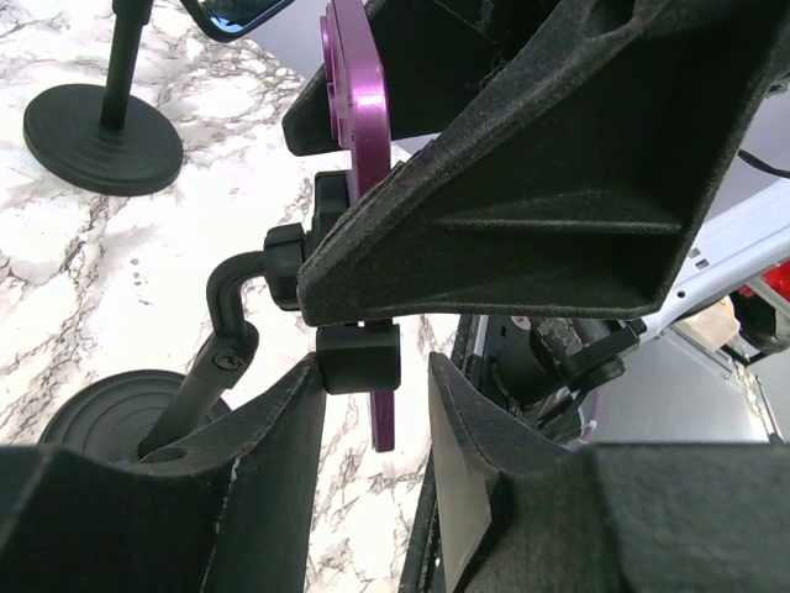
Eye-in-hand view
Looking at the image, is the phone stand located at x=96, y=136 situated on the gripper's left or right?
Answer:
The answer is left.
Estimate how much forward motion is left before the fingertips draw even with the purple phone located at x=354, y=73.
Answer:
Around 0.8 cm forward.
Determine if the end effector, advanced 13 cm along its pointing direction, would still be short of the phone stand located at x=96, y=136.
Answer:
yes
